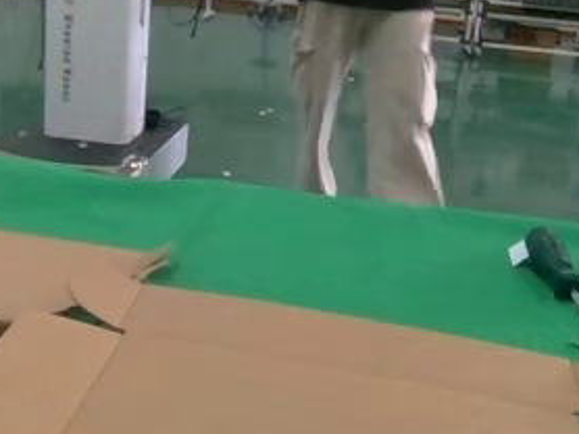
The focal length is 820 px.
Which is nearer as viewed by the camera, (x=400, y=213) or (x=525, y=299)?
(x=525, y=299)

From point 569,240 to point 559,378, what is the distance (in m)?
0.34

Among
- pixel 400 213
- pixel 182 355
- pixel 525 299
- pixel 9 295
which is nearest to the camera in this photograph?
pixel 182 355

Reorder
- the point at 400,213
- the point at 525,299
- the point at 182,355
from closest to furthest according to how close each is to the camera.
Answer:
1. the point at 182,355
2. the point at 525,299
3. the point at 400,213

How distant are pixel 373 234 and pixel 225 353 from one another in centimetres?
33.1

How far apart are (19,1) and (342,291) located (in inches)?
271.21

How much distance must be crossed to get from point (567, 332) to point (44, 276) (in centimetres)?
37.7

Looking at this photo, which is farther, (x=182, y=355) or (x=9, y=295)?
(x=9, y=295)

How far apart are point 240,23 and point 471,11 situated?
69.80 inches

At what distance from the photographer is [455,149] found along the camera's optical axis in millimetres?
3947

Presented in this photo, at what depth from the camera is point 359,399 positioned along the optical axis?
1.347 ft

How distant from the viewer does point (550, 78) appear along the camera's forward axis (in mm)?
5608

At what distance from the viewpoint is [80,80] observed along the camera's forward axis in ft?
8.28

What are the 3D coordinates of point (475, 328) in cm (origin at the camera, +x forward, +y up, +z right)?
(59.6, -7.8, 13.2)

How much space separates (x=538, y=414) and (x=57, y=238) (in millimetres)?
408

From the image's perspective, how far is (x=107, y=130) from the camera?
2.58 meters

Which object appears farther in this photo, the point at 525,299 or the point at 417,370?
the point at 525,299

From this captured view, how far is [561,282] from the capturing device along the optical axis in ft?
2.16

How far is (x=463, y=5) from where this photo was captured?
6178mm

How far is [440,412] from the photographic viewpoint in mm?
413

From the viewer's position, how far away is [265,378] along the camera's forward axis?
414 mm

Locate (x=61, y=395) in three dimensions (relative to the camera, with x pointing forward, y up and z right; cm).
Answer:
(37.0, -8.0, -10.4)

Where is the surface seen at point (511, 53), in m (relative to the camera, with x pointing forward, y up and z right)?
(6.286, 1.258, 1.694)
